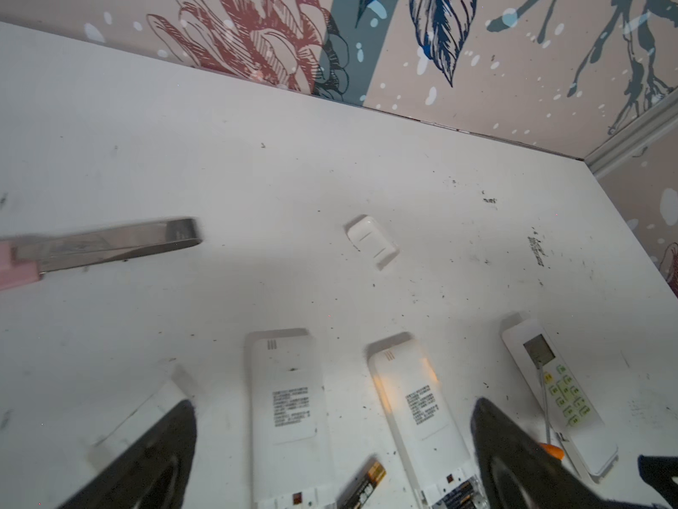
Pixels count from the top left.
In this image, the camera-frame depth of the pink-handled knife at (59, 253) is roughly 19.9 cm.
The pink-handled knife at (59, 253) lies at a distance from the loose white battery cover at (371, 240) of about 26.5 cm.
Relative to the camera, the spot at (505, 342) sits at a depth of 31.3 cm.
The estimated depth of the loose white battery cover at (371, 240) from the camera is 32.0 cm.
